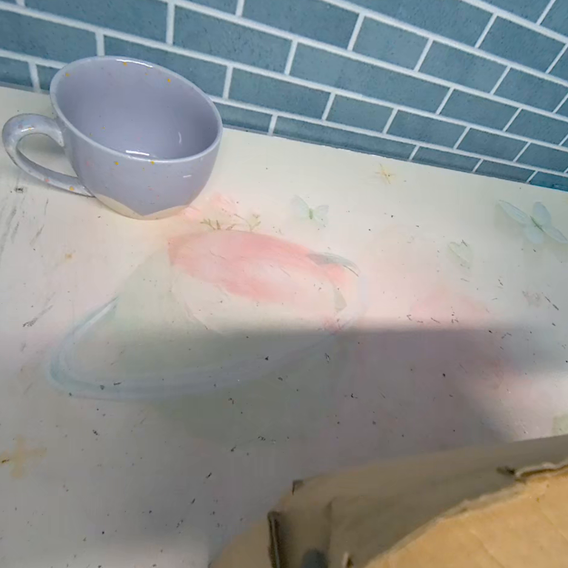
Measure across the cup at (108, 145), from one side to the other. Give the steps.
Physical span ≈ 12.0 cm
Edges: (87, 195), (144, 61)
Apparent span = √((144 - 87)² + (195 - 61)²) = 146 px
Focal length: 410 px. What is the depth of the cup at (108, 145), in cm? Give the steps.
Depth = focal length · physical span / apparent span = 410 · 12.0 / 146 = 33.7 cm
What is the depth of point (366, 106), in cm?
52.9
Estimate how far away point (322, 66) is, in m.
0.475
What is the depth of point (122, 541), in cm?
23.5
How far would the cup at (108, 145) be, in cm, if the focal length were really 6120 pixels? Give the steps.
Depth = focal length · physical span / apparent span = 6120 · 12.0 / 146 = 503.0 cm
